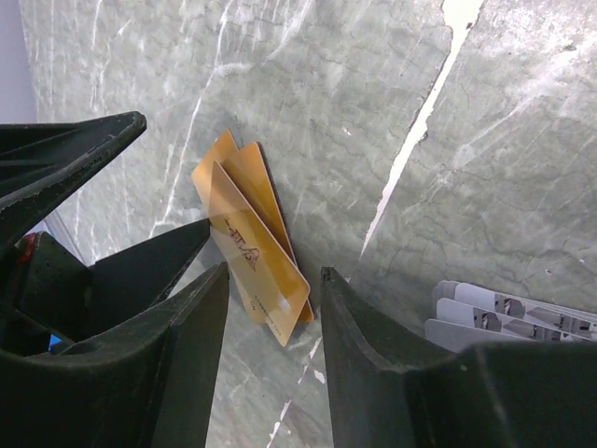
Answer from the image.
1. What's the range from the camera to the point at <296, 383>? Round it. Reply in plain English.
The point at <296, 383> appears at a camera distance of 21 cm.
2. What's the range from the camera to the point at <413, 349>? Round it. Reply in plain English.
The point at <413, 349> appears at a camera distance of 7 cm.
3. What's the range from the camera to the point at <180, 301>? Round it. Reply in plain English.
The point at <180, 301> appears at a camera distance of 10 cm.
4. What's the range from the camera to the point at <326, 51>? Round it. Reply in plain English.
The point at <326, 51> appears at a camera distance of 14 cm.
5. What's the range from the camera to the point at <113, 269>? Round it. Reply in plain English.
The point at <113, 269> appears at a camera distance of 23 cm.
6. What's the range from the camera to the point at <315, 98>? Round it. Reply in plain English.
The point at <315, 98> appears at a camera distance of 15 cm.
